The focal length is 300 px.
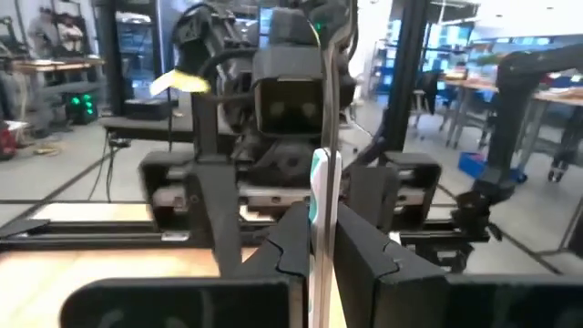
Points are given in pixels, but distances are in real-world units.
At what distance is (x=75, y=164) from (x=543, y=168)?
18.708 feet

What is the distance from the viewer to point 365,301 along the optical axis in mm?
65

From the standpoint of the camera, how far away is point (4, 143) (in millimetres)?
2937

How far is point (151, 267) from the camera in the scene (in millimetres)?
527

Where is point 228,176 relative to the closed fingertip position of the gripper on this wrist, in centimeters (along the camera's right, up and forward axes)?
(-4.9, 1.4, 6.5)

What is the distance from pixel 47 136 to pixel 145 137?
12.950ft

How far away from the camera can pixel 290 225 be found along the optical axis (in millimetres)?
84

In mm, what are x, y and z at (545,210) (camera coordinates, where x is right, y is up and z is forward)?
(2461, -422, 2855)

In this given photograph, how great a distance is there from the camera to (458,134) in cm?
426.7

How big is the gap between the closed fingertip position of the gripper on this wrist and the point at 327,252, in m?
0.02

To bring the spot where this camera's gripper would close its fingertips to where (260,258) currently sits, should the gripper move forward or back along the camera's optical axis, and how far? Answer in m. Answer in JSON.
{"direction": "back", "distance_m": 0.044}

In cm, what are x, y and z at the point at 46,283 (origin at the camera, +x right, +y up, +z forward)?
(-40.1, -19.0, 47.4)

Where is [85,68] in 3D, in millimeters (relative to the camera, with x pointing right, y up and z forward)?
(-3254, 1531, 4551)

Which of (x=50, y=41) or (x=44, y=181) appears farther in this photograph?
(x=50, y=41)

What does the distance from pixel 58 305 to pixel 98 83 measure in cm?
536.8

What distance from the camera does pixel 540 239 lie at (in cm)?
236.9

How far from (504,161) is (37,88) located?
499.6cm

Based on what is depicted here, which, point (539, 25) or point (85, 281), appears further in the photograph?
point (539, 25)

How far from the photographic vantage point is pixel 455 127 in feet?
14.09

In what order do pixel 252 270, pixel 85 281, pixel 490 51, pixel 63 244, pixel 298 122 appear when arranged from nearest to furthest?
1. pixel 252 270
2. pixel 298 122
3. pixel 85 281
4. pixel 63 244
5. pixel 490 51

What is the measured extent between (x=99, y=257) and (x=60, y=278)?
64 millimetres

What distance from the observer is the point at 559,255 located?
7.208ft

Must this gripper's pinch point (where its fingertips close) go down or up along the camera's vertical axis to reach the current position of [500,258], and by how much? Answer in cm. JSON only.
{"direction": "down", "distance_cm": 64.4}

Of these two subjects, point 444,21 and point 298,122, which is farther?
point 444,21

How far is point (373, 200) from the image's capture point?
0.17 m

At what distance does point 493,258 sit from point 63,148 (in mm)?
4484

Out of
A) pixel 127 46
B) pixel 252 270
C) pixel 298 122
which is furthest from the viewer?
pixel 127 46
